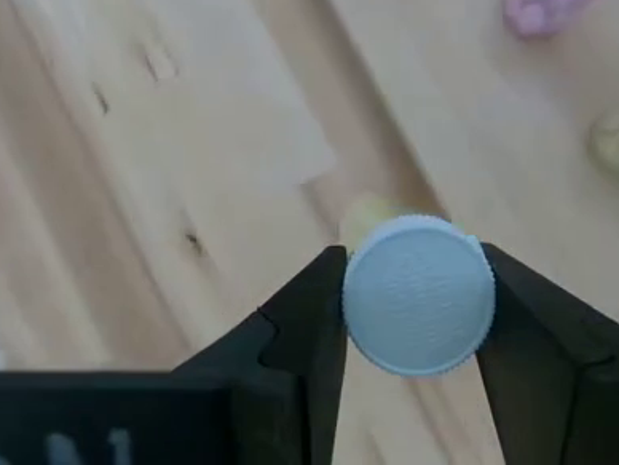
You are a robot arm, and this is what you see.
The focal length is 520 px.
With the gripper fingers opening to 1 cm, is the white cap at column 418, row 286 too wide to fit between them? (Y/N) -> Y
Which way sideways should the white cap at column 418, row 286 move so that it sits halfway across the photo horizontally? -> left
